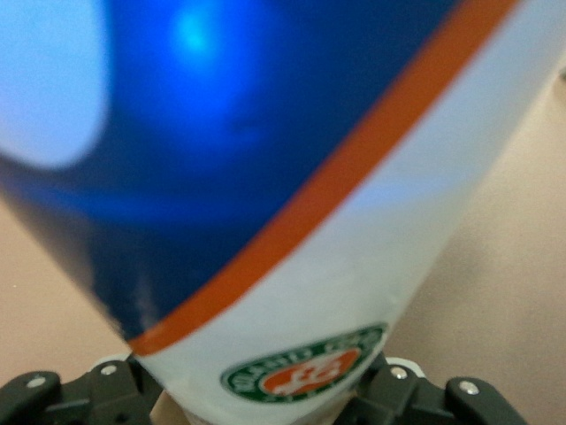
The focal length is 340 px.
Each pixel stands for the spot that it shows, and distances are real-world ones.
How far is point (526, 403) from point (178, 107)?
196mm

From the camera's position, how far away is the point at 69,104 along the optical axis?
111mm

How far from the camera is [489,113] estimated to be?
114 mm

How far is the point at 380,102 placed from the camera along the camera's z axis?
11.4cm

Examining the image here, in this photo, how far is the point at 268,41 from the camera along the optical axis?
10.5cm

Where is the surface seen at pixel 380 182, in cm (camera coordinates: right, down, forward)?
(3.3, -1.1, 11.8)

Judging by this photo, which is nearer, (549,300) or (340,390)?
(340,390)

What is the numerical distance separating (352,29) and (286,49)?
0.070 feet

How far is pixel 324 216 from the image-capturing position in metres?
0.12

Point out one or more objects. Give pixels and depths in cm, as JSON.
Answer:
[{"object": "can", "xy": [292, 222], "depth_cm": 12.5}]

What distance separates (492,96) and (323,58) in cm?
5.6

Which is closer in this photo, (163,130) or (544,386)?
(163,130)

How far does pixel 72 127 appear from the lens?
115 millimetres

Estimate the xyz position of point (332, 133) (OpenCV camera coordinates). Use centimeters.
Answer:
(1.6, -2.8, 11.7)

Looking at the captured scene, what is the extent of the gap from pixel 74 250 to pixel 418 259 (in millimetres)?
180

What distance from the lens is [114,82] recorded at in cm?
10.4

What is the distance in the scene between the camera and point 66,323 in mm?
179

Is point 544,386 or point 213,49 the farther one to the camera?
point 544,386
